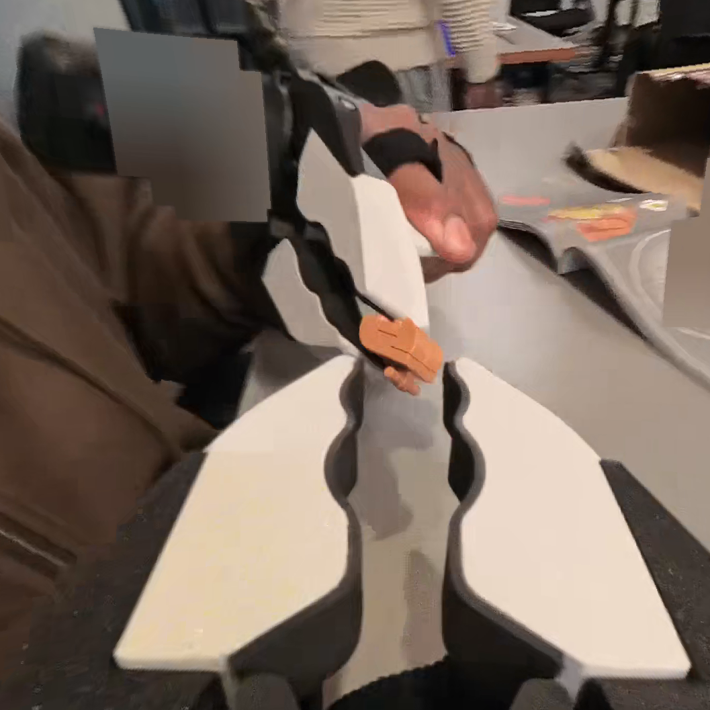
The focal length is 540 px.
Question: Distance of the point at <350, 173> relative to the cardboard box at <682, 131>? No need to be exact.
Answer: Roughly 61 cm in a straight line.

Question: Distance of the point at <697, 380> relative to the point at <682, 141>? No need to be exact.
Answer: Roughly 46 cm in a straight line.

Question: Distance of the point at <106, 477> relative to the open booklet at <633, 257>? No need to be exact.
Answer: Roughly 34 cm in a straight line.

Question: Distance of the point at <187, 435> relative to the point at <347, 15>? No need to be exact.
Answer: Roughly 94 cm in a straight line.

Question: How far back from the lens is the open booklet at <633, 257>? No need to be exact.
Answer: Its depth is about 36 cm.

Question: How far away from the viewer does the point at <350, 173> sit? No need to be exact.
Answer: I'd estimate 18 cm.

